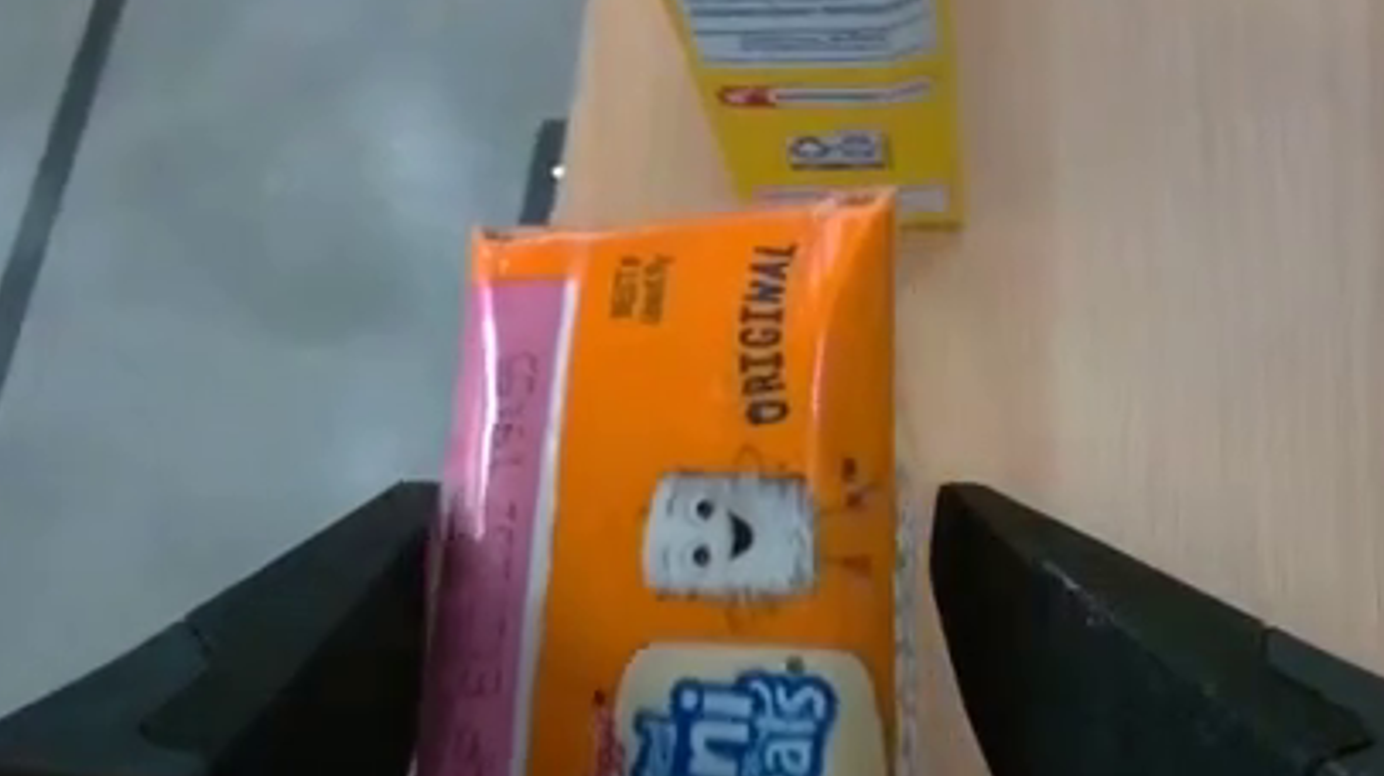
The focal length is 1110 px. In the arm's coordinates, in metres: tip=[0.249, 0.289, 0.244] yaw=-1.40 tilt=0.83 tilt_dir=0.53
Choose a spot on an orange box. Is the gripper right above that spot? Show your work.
Orange box: pixel (678, 613)
Spot straight below the gripper: (704, 537)
Error right in the image ≈ 0.004 m
Error up in the image ≈ -0.011 m
Image right, in the arm's axes = (cos(yaw), sin(yaw)) = (cos(-1.40), sin(-1.40)) = (0.170, -0.985)
Image up, in the arm's axes = (-sin(yaw), cos(yaw)) = (0.985, 0.170)
Move = error right × image right + error up × image up = 0.004 × (0.170, -0.985) + (-0.011) × (0.985, 0.170) = (-0.010, -0.006) m
Goal = tip + move = (0.249, 0.289) + (-0.010, -0.006) = (0.239, 0.283) m
Length of the move = √((-0.010)² + (-0.006)²) = 0.012 m
Lined up (within 0.02 m)? 0.012 < 0.02, so yes
